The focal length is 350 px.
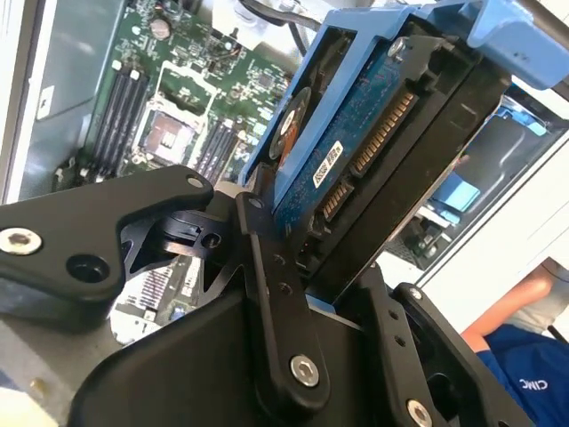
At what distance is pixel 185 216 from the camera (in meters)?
0.103

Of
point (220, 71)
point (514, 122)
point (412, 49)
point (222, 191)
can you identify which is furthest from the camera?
point (220, 71)

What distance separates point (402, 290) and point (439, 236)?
28.3cm

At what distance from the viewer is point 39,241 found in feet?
0.216

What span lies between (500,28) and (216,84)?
383 mm

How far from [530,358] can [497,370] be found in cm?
17.2

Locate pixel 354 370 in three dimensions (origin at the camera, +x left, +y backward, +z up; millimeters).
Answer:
(-17, -83, -37)

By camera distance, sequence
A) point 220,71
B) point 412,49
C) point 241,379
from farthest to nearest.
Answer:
point 220,71 > point 412,49 > point 241,379

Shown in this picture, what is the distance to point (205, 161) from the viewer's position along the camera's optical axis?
464 millimetres

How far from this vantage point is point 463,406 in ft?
0.290

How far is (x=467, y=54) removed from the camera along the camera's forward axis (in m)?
0.083

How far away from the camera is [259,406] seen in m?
0.064

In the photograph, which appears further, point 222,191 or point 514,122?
point 514,122

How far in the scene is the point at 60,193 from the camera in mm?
79

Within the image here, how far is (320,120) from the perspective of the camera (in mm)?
125

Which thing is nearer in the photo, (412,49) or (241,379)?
(241,379)

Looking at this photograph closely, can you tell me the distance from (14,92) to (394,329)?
336 millimetres

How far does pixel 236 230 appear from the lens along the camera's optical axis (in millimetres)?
106

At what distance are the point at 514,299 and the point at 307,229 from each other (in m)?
1.017

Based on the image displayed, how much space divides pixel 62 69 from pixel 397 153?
337 mm

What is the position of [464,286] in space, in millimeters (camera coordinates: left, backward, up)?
(-315, -606, -129)

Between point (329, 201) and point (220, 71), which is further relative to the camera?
point (220, 71)

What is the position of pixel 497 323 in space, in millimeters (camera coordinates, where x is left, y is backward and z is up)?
(-542, -880, -282)
